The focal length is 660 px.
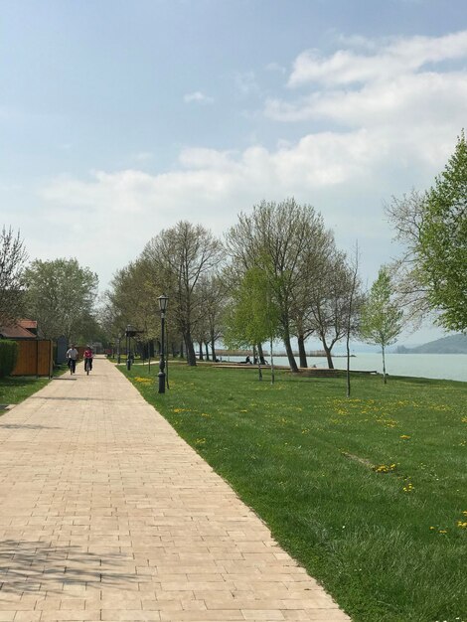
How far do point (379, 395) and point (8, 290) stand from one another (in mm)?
16136

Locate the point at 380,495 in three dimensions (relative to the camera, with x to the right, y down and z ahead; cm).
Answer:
(174, 219, 783)

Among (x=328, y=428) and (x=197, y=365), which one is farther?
(x=197, y=365)

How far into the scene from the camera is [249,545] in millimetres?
5777

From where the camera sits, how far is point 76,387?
94.7 feet

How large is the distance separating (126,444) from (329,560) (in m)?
7.34

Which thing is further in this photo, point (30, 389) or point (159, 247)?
point (159, 247)

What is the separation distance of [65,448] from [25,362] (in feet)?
79.8

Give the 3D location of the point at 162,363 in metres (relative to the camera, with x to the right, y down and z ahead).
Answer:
(-2.60, 1.91, 24.14)

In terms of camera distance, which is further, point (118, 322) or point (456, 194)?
point (118, 322)

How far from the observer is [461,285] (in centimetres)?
2097

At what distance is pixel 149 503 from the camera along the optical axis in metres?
7.45

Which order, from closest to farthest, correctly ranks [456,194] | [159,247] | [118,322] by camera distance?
[456,194]
[159,247]
[118,322]

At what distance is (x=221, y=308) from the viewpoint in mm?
59438

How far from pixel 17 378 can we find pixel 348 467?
26.9 m

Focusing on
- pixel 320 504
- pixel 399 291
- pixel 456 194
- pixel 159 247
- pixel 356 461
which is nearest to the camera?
pixel 320 504

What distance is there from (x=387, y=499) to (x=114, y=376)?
33.4 meters

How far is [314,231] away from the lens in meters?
47.6

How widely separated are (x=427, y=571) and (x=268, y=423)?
10071 mm

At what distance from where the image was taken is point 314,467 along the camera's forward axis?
9570 millimetres

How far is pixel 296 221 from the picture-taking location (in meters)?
47.4

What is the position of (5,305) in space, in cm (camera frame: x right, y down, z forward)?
(-952, -23, 2756)

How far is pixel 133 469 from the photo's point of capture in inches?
379
